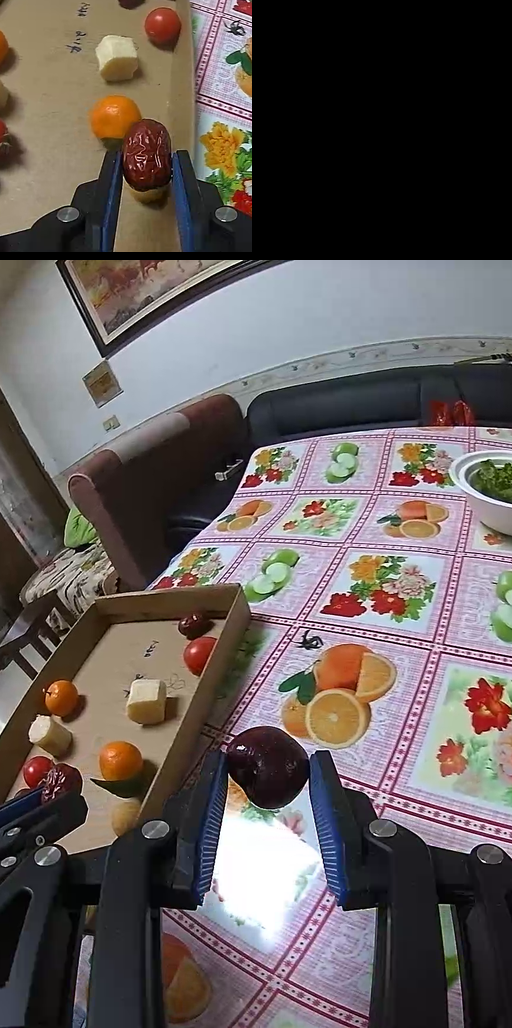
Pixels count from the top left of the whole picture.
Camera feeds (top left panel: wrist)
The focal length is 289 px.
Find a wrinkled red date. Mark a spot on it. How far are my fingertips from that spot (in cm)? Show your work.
Where the fingertips would meet: at (145, 159), depth: about 13.1 cm
Wrinkled red date: at (147, 154), depth: about 11.4 cm
Forward = object depth - fingertip depth = 11.4 - 13.1 = -1.7 cm
Right of the fingertips: about 0.1 cm
Down from the fingertips: about -0.7 cm
Straight-line distance = sqrt(forward^2 + right^2 + down^2) = sqrt((-1.7)^2 + 0.1^2 + (-0.7)^2) = 1.8 cm
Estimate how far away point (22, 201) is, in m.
0.167
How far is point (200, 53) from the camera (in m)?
0.271
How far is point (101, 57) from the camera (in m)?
0.222
